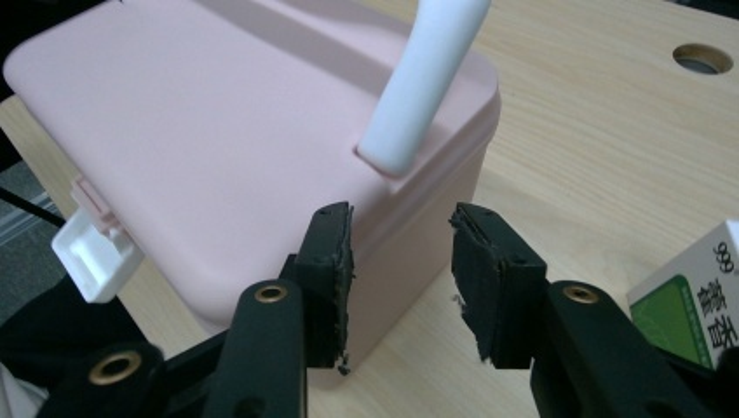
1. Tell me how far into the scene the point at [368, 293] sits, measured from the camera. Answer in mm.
I'd say 167 mm.
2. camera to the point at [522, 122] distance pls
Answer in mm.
It's roughly 340 mm from the lens.
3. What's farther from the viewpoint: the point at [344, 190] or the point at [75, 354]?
The farther one is the point at [75, 354].
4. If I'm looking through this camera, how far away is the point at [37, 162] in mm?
363 mm.
